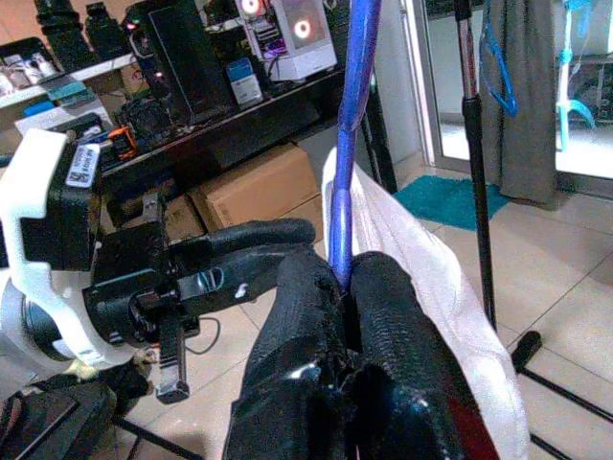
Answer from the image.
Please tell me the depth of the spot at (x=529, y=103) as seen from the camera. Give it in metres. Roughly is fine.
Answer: 1.15m
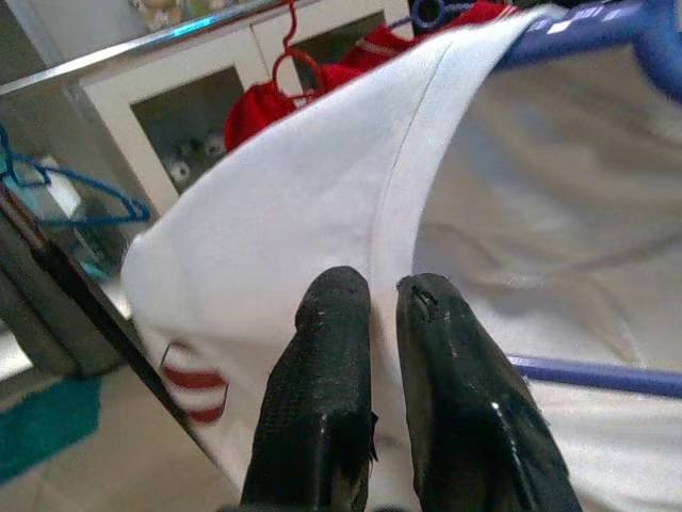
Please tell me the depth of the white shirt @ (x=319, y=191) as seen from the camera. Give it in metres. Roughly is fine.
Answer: 0.12m
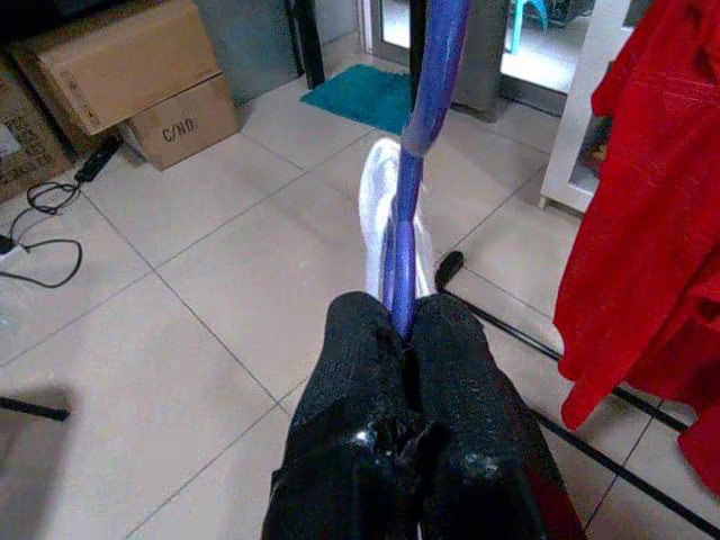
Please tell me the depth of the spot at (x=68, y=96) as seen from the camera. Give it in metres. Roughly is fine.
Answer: 1.15m
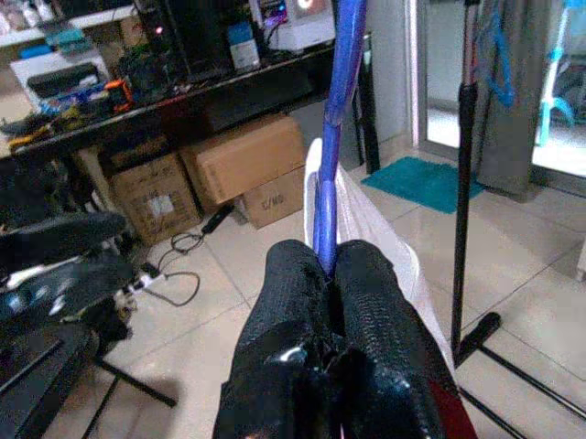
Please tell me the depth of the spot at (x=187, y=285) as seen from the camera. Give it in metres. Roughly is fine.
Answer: 1.39m
